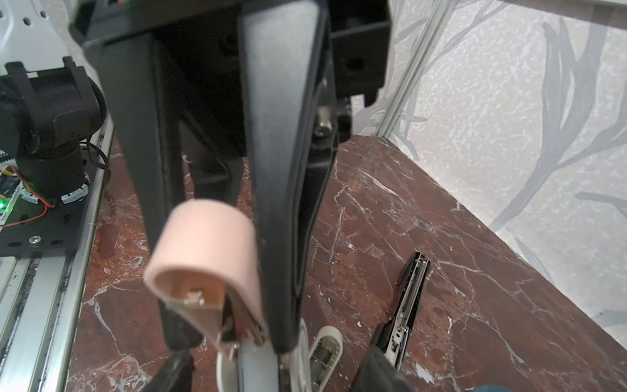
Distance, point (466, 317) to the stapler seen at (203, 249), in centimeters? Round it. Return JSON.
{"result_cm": 45}
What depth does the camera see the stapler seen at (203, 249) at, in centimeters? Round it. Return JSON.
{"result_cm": 5}
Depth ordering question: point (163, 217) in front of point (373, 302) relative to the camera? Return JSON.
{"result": true}
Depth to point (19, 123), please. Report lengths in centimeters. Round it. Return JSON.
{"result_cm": 22}
